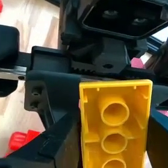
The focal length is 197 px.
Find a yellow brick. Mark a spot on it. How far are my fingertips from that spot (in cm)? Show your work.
Where the fingertips would meet: at (115, 118), depth: about 10.9 cm
Yellow brick: at (114, 131), depth: about 9.0 cm
Forward = object depth - fingertip depth = 9.0 - 10.9 = -1.9 cm
Right of the fingertips: about -0.2 cm
Down from the fingertips: about 0.2 cm
Straight-line distance = sqrt(forward^2 + right^2 + down^2) = sqrt((-1.9)^2 + (-0.2)^2 + 0.2^2) = 1.9 cm
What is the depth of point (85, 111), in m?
0.09
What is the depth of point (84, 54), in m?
0.13
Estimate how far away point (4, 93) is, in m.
0.15
